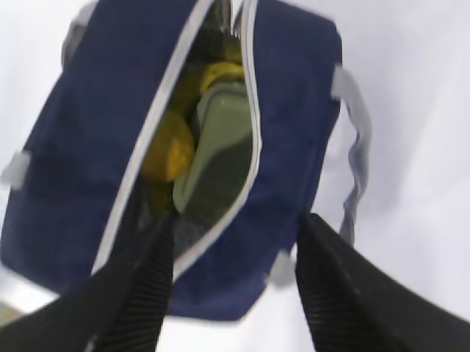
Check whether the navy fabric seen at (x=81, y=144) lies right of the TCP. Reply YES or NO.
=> NO
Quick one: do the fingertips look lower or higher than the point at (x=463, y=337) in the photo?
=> The fingertips are higher in the photo.
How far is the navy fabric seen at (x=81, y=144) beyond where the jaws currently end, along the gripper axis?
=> Around 92mm forward.
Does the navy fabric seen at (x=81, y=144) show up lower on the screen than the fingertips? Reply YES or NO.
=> NO.
